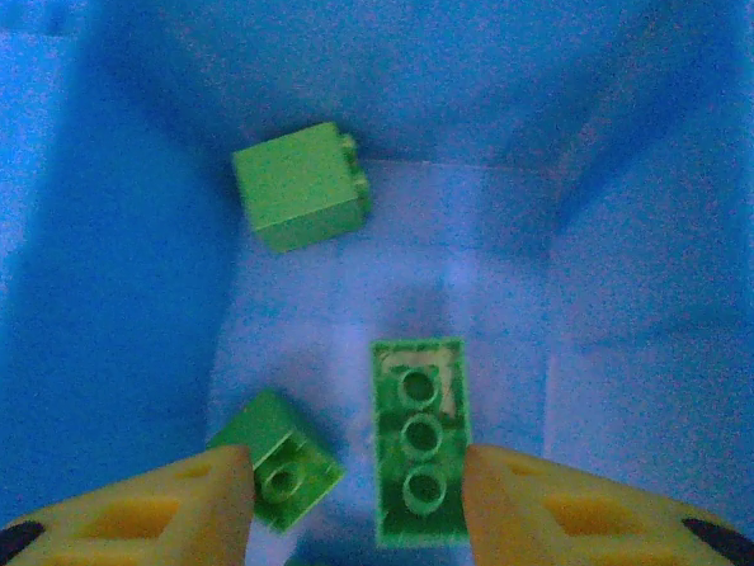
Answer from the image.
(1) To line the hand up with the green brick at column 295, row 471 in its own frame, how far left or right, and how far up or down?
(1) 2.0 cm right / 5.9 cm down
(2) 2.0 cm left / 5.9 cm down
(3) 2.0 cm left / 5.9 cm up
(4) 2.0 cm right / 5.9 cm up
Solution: 2
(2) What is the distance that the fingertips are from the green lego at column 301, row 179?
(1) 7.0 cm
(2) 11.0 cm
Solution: 2
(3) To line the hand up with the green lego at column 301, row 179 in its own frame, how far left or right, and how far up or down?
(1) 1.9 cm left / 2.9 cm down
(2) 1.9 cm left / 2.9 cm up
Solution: 2
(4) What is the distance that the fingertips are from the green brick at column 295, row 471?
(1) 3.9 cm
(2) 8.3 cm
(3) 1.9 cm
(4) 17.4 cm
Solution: 2
